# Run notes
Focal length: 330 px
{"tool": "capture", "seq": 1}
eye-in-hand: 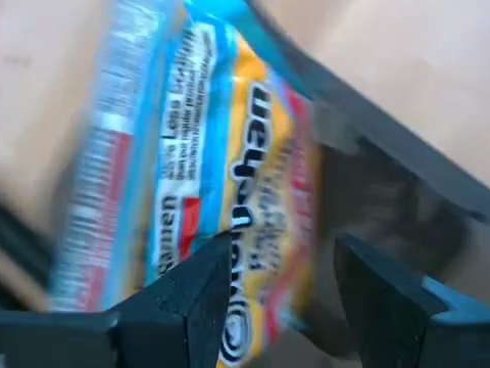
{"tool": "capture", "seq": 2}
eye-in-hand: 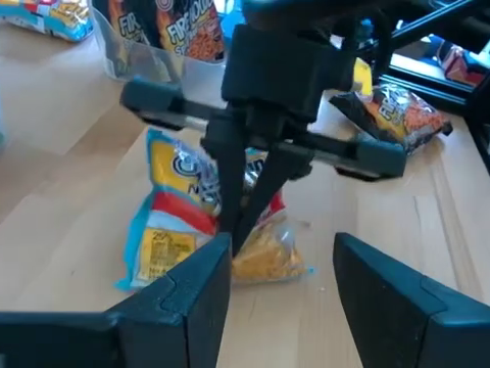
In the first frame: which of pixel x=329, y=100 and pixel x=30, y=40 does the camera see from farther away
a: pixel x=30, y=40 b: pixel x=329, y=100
a
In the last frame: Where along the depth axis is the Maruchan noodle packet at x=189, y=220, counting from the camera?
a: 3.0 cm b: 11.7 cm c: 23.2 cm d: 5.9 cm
c
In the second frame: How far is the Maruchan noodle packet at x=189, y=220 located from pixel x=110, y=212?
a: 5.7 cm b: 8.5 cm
b
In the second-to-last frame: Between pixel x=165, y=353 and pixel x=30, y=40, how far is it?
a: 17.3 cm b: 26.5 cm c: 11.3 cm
b
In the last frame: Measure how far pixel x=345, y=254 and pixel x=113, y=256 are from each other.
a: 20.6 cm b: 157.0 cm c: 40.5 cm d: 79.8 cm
a
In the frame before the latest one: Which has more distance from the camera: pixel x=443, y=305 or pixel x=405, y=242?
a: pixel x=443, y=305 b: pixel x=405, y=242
b
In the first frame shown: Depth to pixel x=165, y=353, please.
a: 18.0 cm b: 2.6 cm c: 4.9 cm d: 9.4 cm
c
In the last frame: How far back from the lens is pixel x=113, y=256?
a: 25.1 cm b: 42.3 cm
a
